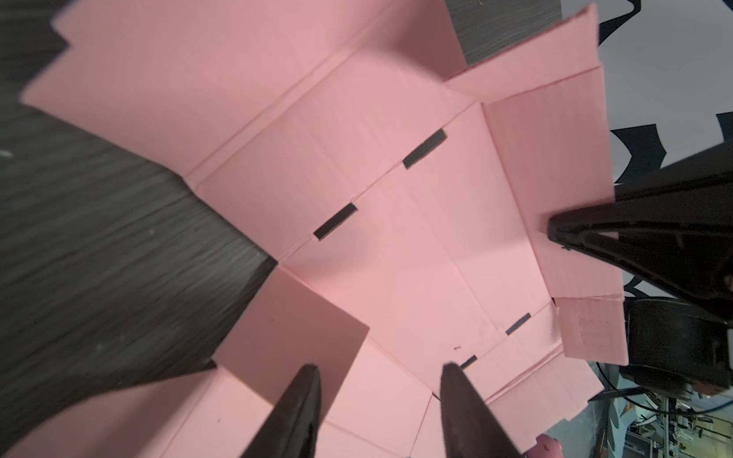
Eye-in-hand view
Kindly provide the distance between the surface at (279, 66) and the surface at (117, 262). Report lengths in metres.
About 0.07 metres
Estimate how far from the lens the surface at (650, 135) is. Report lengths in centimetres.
About 46 centimetres
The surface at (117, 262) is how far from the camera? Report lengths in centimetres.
About 9 centimetres
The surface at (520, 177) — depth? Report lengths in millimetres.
About 130 millimetres
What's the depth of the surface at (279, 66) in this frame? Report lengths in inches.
About 3 inches
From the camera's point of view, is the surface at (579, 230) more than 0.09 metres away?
Yes
